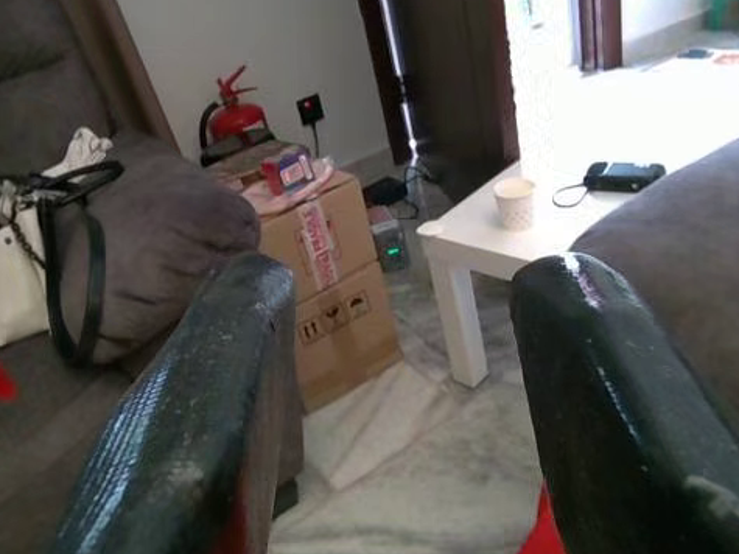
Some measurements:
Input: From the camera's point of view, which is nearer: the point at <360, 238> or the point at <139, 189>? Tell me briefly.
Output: the point at <139, 189>
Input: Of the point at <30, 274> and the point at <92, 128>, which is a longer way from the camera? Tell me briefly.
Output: The point at <92, 128>, I'd say.
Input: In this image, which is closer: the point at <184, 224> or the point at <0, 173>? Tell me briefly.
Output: The point at <184, 224>, I think.
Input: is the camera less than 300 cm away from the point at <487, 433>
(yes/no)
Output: Yes
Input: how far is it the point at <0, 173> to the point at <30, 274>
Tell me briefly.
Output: My estimate is 31.7 cm.
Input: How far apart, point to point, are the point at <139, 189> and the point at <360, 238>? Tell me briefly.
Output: ~42.1 cm
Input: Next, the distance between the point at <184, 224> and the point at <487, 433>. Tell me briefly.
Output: ~63.3 cm
